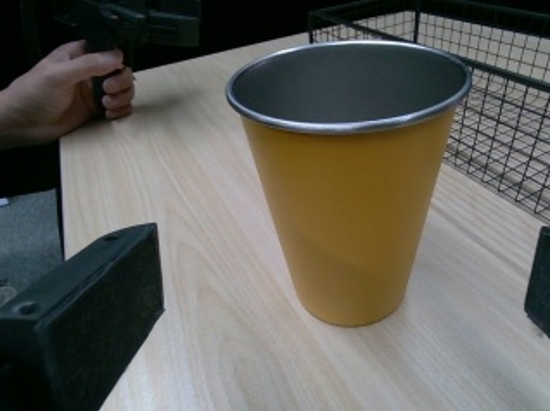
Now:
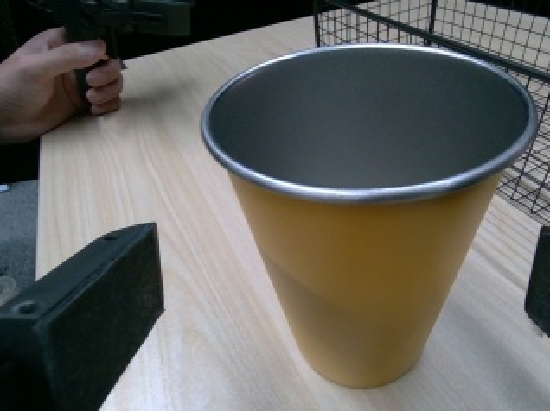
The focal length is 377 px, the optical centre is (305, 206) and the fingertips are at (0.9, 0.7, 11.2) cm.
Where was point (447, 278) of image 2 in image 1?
[420, 206]
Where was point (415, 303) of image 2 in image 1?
[393, 233]
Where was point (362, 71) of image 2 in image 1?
[349, 61]
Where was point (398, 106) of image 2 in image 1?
[379, 89]
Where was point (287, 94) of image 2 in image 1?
[290, 78]
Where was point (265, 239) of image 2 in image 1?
[273, 179]
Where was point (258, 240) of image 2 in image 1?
[267, 183]
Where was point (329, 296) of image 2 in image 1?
[323, 231]
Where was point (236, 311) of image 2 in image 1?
[243, 272]
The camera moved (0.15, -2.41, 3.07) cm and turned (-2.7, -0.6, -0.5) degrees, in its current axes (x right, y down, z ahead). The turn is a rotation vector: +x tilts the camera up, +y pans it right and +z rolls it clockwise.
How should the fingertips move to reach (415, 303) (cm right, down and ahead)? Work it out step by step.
In image 1: (393, 233)
Lens distortion: small
Corrected for the turn = (393, 233) rotated by (2.7, 0.6, 0.5) degrees = (397, 216)
Disparity in y = 216 - 303 = -87 px
Pixels from centre = 216 - 206 = 10 px
Depth = (focal length * move down - pixels from centre * move ahead) / disparity = (377 * (-2.41) - 10 * 3.07) / (-87) = (-908.57 - 30.7) / (-87) = -939.27 / (-87) = 10.8 cm
Right of the camera = (x - centre x) * depth / focal length = (415 - 305) * 10.8 / 377 = 3.2 cm
Down from the camera = (y - centre y) * depth / focal length = (303 - 206) * 10.8 / 377 = 2.8 cm
Offset = (right, down, depth) - fingertips = (3.2, 2.8, 10.8) - (0.9, 0.7, 11.2) = (2.3, 2.1, -0.4) cm
Between the fingers? no
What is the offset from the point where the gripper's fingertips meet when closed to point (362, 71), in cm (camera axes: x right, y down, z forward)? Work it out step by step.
In image 1: (349, 61)
Lens distortion: small
Corrected for the turn = (349, 61) rotated by (2.7, 0.6, 0.5) degrees = (355, 40)
Disparity in y = 40 - 71 = -31 px
Pixels from centre = 40 - 206 = -166 px
Depth = (focal length * move down - pixels from centre * move ahead) / disparity = (377 * (-2.41) - (-166) * 3.07) / (-31) = (-908.57 - (-509.62)) / (-31) = -398.95 / (-31) = 12.9 cm
Right of the camera = (x - centre x) * depth / focal length = (362 - 305) * 12.9 / 377 = 2.0 cm
Down from the camera = (y - centre y) * depth / focal length = (71 - 206) * 12.9 / 377 = -4.6 cm
Offset = (right, down, depth) - fingertips = (2.0, -4.6, 12.9) - (0.9, 0.7, 11.2) = (1.1, -5.3, 1.7) cm
Between the fingers? no
